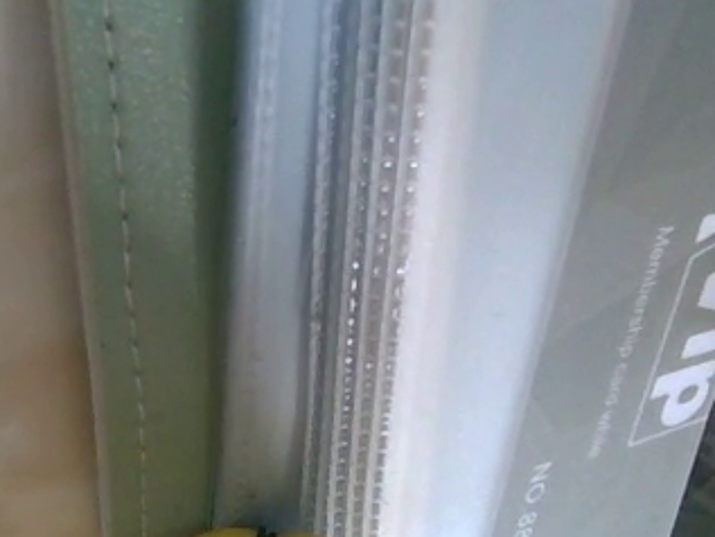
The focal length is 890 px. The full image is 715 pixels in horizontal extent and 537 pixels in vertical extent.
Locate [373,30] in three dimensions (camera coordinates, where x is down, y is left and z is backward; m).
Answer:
(-0.018, -0.001, -0.066)

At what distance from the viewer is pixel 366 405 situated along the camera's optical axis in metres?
0.083

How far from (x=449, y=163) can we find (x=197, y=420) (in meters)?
0.033

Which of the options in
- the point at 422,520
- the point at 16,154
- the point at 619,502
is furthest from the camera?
the point at 619,502

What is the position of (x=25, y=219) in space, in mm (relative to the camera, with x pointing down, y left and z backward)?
(-4, 27, -69)

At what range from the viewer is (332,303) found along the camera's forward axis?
0.077 metres

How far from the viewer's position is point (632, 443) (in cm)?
11.0

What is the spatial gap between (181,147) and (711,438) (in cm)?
8.5

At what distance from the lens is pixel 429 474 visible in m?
0.091

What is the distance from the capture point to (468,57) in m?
0.069

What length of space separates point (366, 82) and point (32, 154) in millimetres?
26

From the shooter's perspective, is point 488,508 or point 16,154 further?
point 488,508

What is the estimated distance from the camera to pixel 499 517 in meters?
0.102

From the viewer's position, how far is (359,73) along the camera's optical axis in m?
0.067

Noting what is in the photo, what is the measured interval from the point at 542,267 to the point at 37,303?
4.6 centimetres

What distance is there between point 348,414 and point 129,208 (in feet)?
0.094

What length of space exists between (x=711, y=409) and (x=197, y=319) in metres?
0.072

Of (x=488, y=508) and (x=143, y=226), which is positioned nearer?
(x=143, y=226)

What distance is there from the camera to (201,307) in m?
0.076

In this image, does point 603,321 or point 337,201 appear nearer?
point 337,201

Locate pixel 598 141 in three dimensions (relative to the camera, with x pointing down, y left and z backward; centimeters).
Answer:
(-1.1, -2.1, -8.2)

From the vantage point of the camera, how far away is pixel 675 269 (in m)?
0.098

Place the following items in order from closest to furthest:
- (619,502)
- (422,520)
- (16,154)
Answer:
(16,154)
(422,520)
(619,502)
